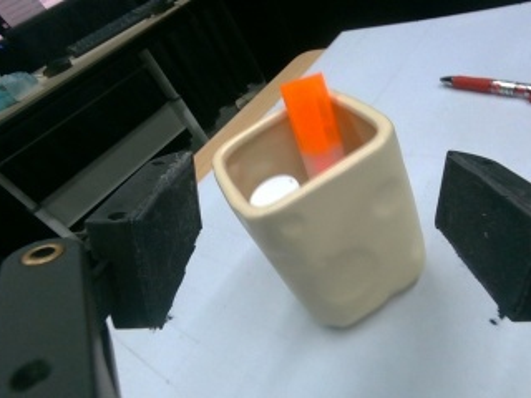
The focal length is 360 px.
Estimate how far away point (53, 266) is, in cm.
6.7
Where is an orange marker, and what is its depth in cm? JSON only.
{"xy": [312, 120], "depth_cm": 19.3}
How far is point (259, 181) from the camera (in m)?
0.222
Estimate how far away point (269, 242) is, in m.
0.159
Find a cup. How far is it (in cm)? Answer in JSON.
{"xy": [339, 241], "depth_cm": 16.6}
